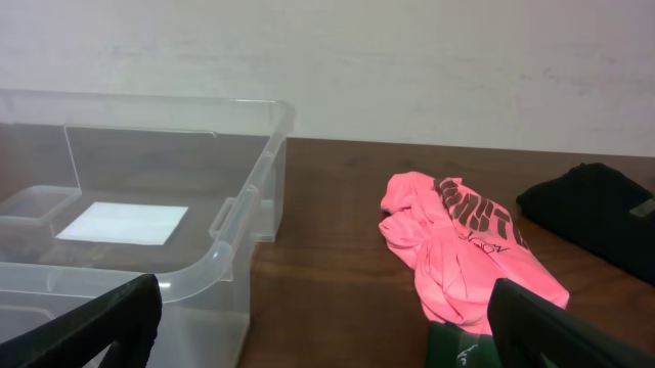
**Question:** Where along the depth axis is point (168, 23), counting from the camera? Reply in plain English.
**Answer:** Depth: 543 mm.

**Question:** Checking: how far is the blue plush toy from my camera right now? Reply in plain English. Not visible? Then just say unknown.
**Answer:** unknown

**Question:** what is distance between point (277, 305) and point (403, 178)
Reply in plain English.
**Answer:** 206 mm or so.

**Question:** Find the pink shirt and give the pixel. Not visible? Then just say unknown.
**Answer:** (462, 240)

